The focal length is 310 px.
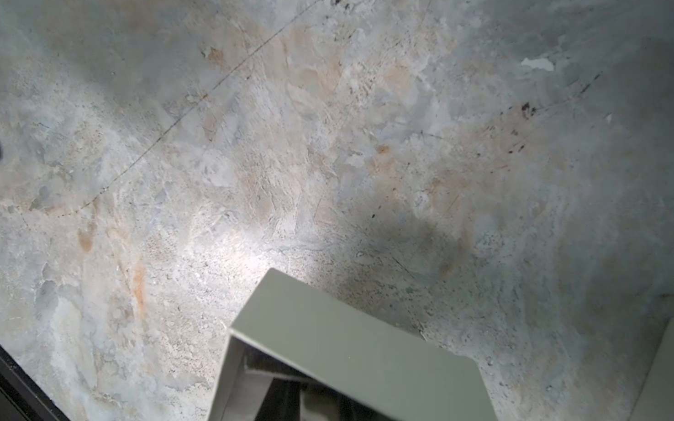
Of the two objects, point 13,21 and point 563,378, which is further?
point 13,21

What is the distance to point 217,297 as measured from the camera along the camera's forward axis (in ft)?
0.507

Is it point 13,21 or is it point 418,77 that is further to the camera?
point 13,21

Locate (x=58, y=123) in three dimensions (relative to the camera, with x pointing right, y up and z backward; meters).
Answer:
(-0.160, 0.046, -0.162)

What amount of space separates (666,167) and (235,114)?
0.175 metres

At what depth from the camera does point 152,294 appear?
160mm

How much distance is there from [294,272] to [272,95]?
79mm

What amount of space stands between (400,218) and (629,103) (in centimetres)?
9.2

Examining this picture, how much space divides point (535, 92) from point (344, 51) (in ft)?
0.259

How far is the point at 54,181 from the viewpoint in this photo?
165 mm

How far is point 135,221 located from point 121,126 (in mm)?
49

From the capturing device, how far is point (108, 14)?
0.500 feet

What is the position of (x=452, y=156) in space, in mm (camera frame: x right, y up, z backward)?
(48, 21, -134)

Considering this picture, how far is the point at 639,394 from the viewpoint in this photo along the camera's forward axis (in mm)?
131

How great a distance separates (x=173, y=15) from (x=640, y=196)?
216 mm

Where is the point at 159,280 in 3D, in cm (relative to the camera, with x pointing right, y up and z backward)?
(-9.6, -3.5, -15.9)

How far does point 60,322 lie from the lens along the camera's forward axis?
171mm

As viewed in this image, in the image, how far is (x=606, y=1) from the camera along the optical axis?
0.403 feet

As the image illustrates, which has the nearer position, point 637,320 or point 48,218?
point 637,320

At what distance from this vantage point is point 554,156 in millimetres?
129

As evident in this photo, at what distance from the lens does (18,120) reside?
6.53 inches
